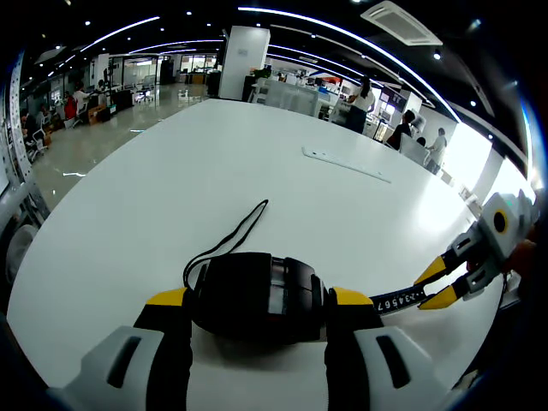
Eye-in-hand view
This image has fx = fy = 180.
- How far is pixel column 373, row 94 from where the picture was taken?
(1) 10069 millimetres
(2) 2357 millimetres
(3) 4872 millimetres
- (2) 2357 millimetres
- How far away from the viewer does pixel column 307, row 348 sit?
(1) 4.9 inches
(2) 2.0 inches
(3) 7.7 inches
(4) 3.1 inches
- (1) 4.9 inches
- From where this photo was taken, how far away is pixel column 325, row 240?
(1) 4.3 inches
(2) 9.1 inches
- (2) 9.1 inches
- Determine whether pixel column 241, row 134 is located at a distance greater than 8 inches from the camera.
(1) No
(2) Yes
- (2) Yes
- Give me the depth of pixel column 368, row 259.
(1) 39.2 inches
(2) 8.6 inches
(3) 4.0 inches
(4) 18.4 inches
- (2) 8.6 inches
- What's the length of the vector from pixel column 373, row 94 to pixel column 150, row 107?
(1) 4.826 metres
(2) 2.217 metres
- (1) 4.826 metres
